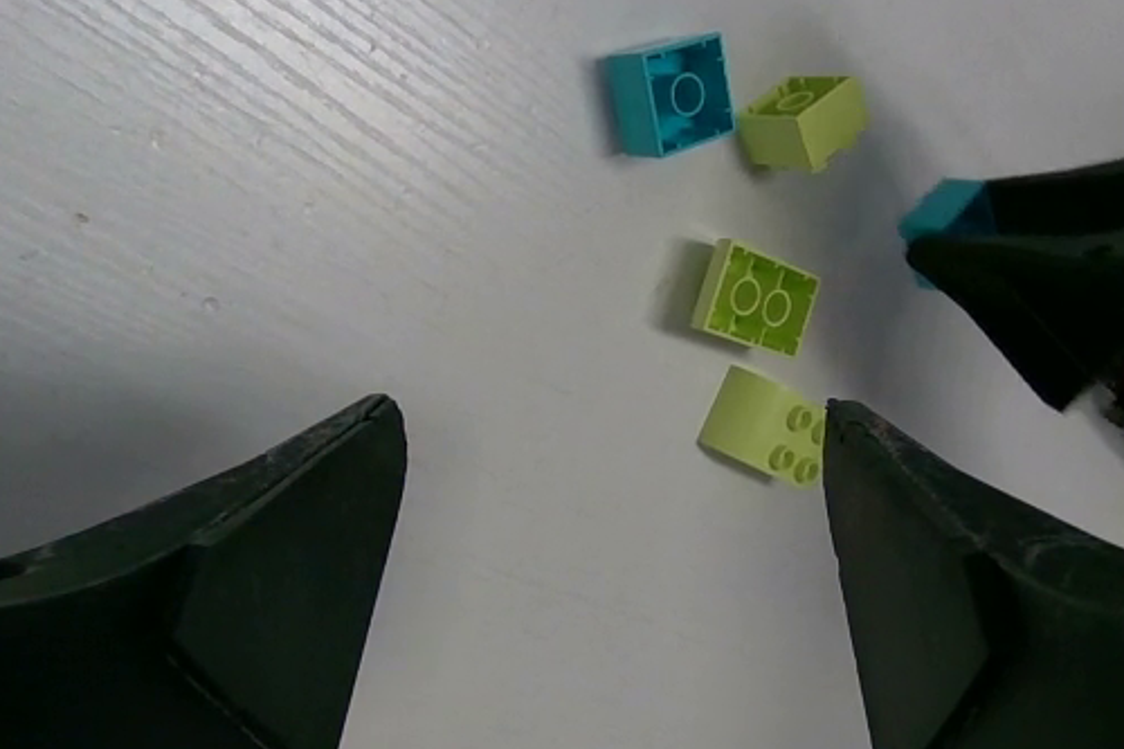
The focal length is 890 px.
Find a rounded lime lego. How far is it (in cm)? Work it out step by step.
Location: (760, 423)
Opposite edges: (753, 467), (789, 389)
Size in the image = sqrt((789 - 753)^2 + (467 - 389)^2) = 86 px
Real size ≈ 3.2 cm
Depth = focal length * real size / size in the image = 890 * 3.2 / 86 = 33.1 cm
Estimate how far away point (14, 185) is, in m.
0.193
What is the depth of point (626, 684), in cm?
33.3
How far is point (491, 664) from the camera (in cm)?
29.5
